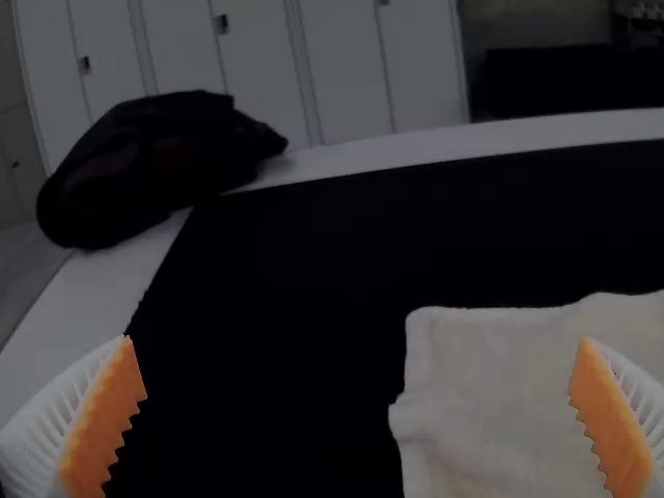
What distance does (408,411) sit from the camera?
353 millimetres

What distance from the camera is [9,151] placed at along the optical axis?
3.47 m

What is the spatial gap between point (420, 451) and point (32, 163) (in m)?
4.14

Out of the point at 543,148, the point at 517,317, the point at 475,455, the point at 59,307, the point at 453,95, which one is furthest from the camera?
the point at 453,95

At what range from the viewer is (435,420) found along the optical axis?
0.35m

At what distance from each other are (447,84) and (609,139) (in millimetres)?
1336

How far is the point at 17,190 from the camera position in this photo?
361.7 cm

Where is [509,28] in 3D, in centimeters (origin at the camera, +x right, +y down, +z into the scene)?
(106.8, -166.8, 370.5)

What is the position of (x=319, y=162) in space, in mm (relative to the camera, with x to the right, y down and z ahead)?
(-75, -168, 985)

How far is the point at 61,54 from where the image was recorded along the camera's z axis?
88.83 inches

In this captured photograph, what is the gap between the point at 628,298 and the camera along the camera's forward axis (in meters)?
0.46

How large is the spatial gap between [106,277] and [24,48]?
2.36m

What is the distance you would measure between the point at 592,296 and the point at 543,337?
0.08 metres

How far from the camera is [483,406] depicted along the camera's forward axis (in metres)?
0.37

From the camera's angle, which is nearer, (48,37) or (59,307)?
(59,307)

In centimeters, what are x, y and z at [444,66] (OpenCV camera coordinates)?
(32.2, -75.1, 210.8)

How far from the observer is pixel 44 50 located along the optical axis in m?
2.25

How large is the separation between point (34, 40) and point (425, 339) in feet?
8.98

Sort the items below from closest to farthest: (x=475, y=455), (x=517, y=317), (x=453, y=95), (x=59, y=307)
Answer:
1. (x=475, y=455)
2. (x=517, y=317)
3. (x=59, y=307)
4. (x=453, y=95)

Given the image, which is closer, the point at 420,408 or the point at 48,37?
the point at 420,408

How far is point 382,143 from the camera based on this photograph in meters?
1.03

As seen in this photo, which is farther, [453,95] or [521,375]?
[453,95]
